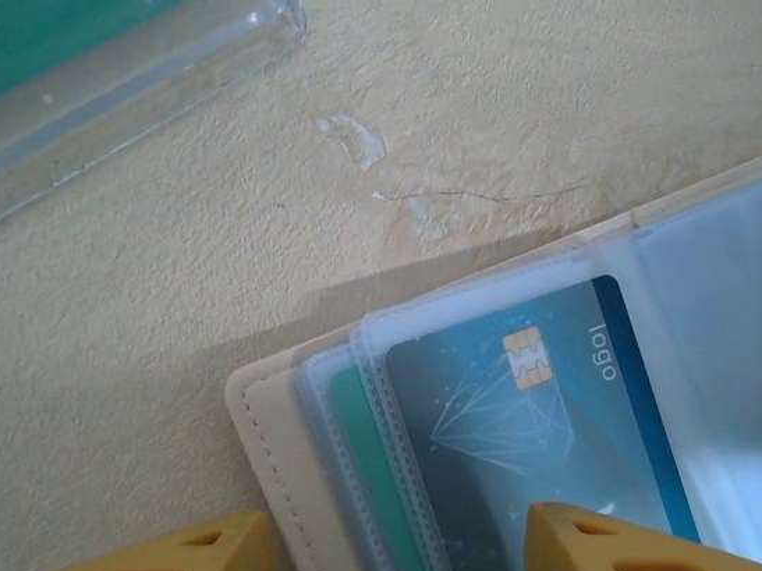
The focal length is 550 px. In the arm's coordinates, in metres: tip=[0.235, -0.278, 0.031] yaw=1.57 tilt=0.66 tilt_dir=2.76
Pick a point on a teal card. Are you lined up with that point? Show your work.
Teal card: at (6, 42)
Spot straight below the gripper: (385, 523)
Offset right in the picture ≈ -0.066 m
Offset up in the picture ≈ 0.079 m
Picture right, in the arm's axes = (cos(yaw), sin(yaw)) = (cos(1.57), sin(1.57)) = (0.001, 1.000)
Picture up, in the arm's axes = (-sin(yaw), cos(yaw)) = (-1.000, 0.001)
Move = offset right * picture right + offset up * picture up = -0.066 * (0.001, 1.000) + 0.079 * (-1.000, 0.001) = (-0.079, -0.066) m
New position = tip + move = (0.235, -0.278) + (-0.079, -0.066) = (0.156, -0.344) m
Length of the move = sqrt((-0.079)^2 + (-0.066)^2) = 0.103 m
Lined up (within 0.02 m)? 0.103 >= 0.02, so no
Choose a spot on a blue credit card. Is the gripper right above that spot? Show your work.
Blue credit card: at (525, 400)
Spot straight below the gripper: (385, 523)
Offset right in the picture ≈ 0.028 m
Offset up in the picture ≈ 0.023 m
Picture right, in the arm's axes = (cos(yaw), sin(yaw)) = (cos(1.57), sin(1.57)) = (0.001, 1.000)
Picture up, in the arm's axes = (-sin(yaw), cos(yaw)) = (-1.000, 0.001)
Move = offset right * picture right + offset up * picture up = 0.028 * (0.001, 1.000) + 0.023 * (-1.000, 0.001) = (-0.023, 0.028) m
New position = tip + move = (0.235, -0.278) + (-0.023, 0.028) = (0.212, -0.250) m
Length of the move = sqrt((-0.023)^2 + 0.028^2) = 0.036 m
Lined up (within 0.02 m)? 0.036 >= 0.02, so no
